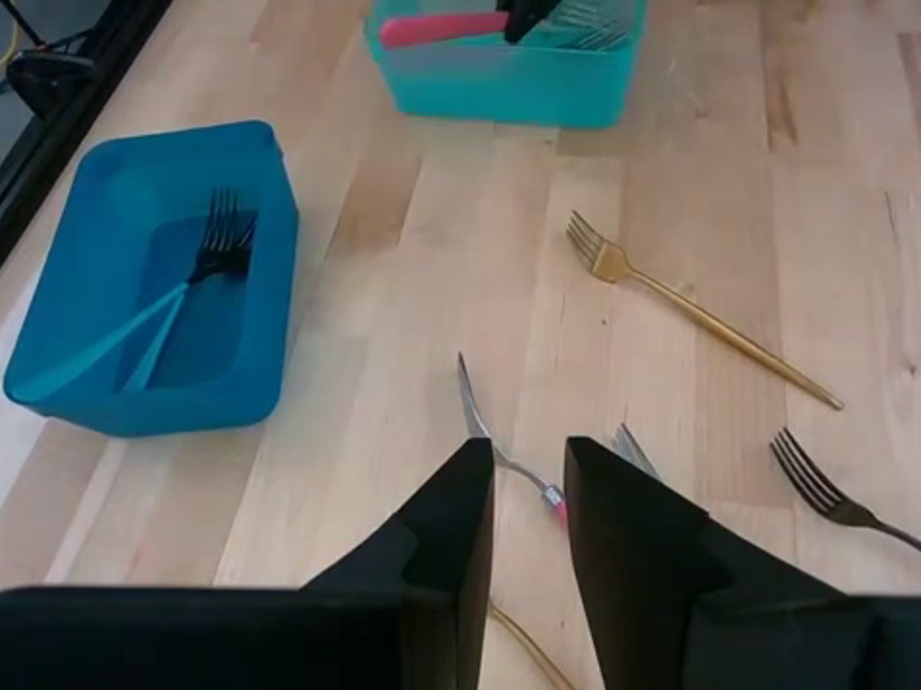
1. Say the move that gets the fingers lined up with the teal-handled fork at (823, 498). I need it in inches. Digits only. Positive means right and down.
6.4, 4.5
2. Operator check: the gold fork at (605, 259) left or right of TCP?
right
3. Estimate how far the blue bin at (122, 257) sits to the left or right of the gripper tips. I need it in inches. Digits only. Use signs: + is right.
-9.3
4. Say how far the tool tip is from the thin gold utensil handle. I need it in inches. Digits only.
11.0
